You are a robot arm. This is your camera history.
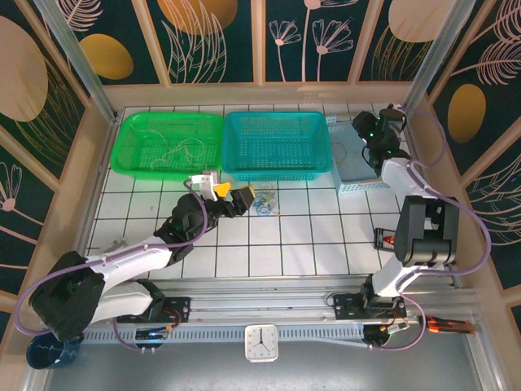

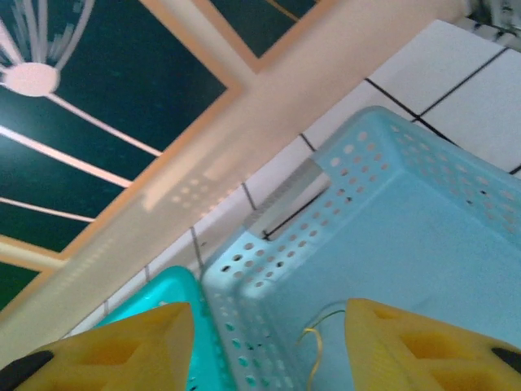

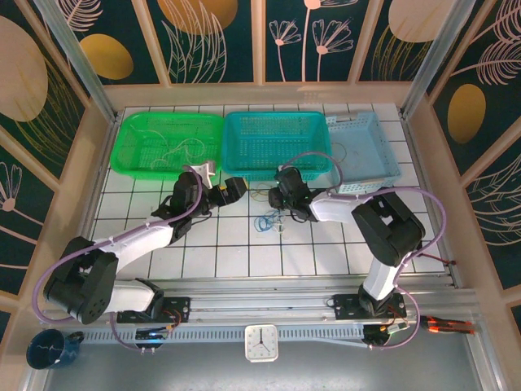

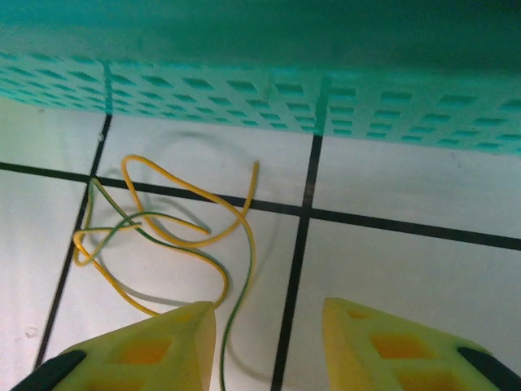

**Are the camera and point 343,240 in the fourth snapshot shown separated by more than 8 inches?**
No

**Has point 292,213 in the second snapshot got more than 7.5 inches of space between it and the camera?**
Yes

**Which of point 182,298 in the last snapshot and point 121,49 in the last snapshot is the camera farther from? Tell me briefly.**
Point 182,298 in the last snapshot is further away.

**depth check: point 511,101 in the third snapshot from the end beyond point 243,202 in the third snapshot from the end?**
No

